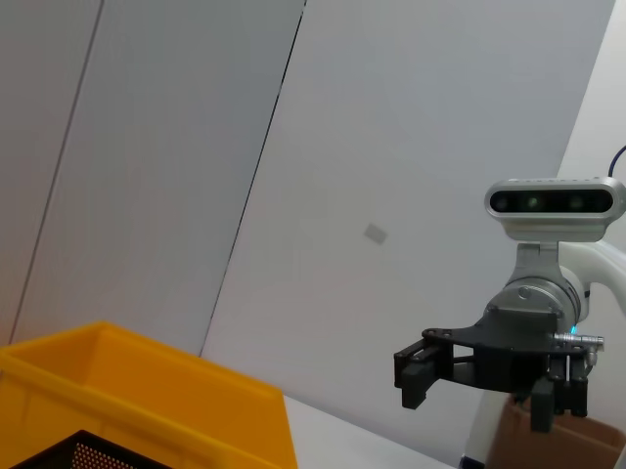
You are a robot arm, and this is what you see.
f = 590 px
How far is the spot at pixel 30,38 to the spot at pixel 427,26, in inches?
21.2
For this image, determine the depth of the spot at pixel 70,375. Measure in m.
0.510
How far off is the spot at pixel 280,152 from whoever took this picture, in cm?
85.8
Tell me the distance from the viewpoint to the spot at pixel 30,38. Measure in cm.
42.1
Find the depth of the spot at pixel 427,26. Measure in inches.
31.5
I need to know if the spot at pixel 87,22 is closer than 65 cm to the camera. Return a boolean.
True
